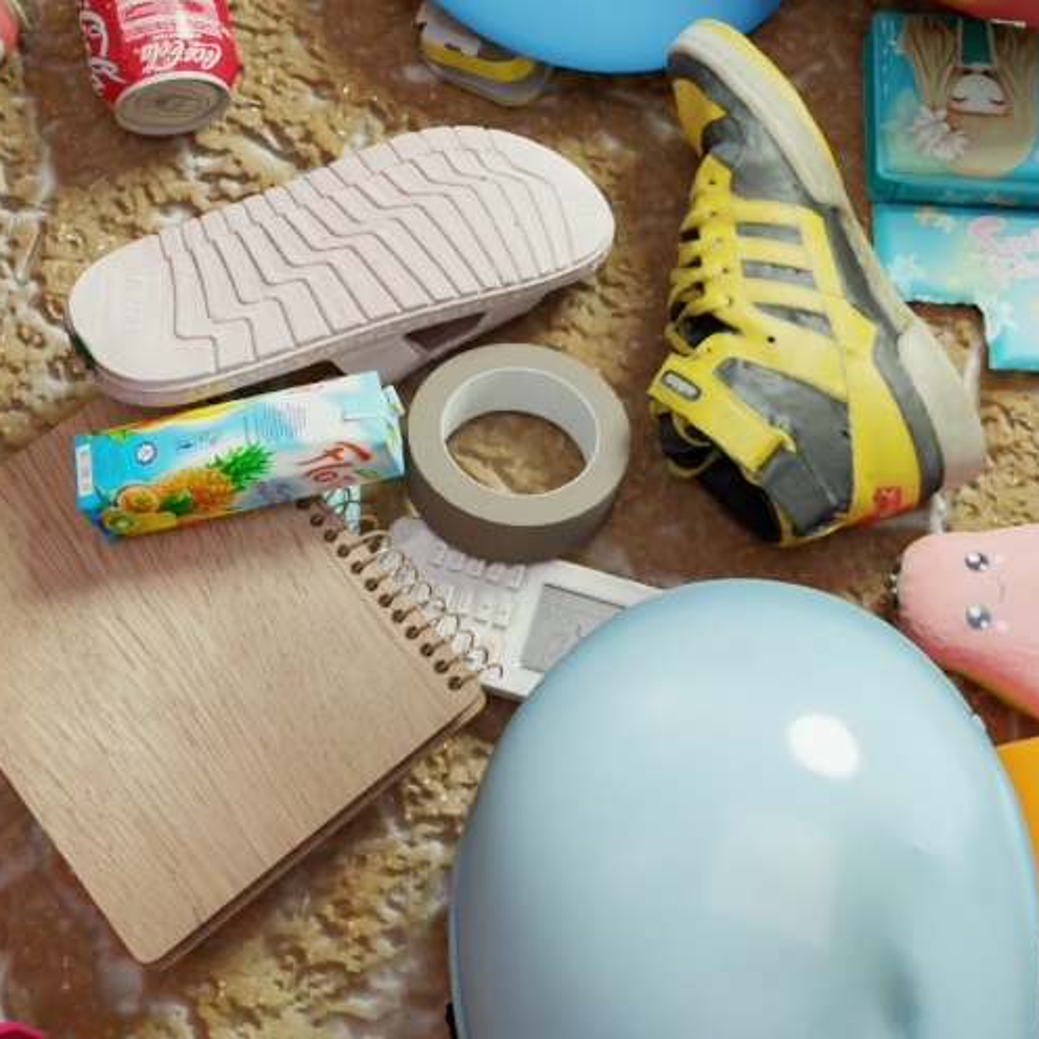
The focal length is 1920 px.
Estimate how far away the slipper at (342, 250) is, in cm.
83.0
